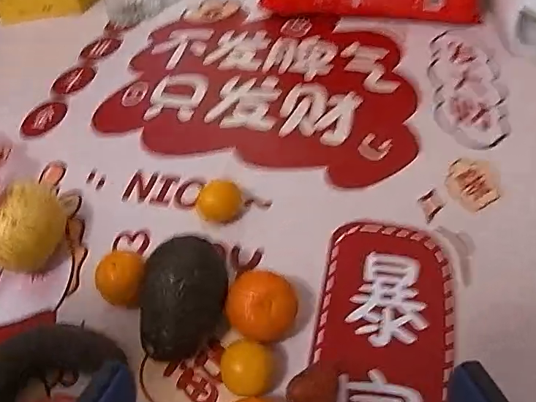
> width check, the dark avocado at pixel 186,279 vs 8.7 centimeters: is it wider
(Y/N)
N
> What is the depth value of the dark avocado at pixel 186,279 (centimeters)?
The camera is 26 centimeters from the dark avocado at pixel 186,279.
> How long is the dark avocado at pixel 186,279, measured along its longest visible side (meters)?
0.08 meters.
